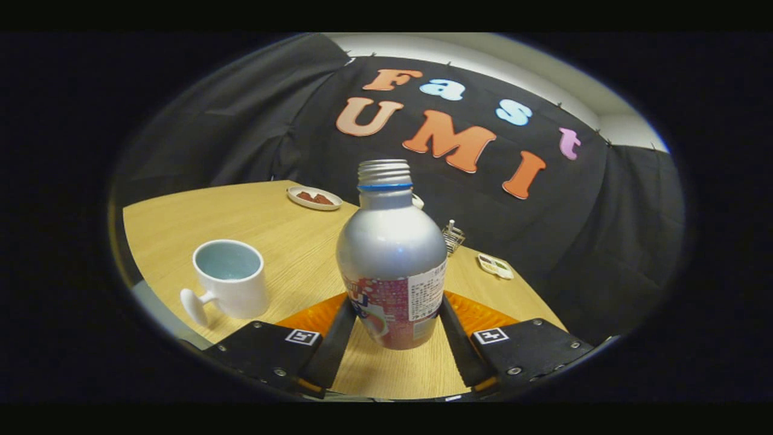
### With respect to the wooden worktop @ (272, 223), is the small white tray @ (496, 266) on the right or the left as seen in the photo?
right

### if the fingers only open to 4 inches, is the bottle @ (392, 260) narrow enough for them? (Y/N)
Y

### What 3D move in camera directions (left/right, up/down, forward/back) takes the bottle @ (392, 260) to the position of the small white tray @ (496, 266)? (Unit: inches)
17.1 to the right, 7.7 down, 24.3 forward

